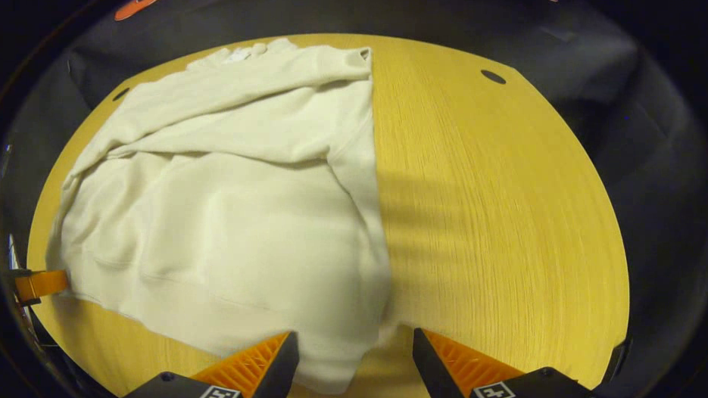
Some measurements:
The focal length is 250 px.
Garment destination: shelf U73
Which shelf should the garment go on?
Shelf U73
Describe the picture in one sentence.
A pale, cream-coloured garment lies partly folded on a yellowish wood-grain table, with orange and black gripper fingers at the bottom edge.
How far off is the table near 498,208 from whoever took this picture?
8.1 in
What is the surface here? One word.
Table
